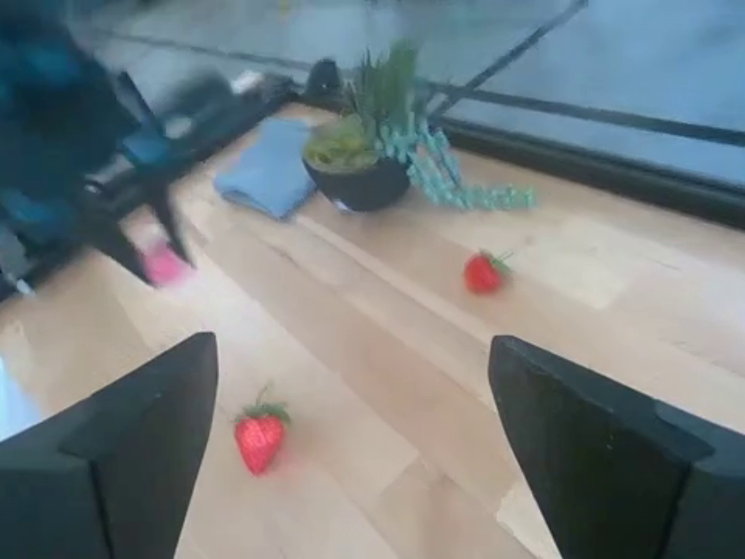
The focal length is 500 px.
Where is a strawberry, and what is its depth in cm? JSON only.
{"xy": [261, 421], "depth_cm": 31.8}
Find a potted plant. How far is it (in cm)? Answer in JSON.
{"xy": [357, 176], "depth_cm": 42.4}
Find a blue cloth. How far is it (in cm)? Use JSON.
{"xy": [264, 184], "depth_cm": 53.5}
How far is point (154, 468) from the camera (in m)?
0.071
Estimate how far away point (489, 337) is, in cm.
33.3
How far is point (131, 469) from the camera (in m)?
0.064
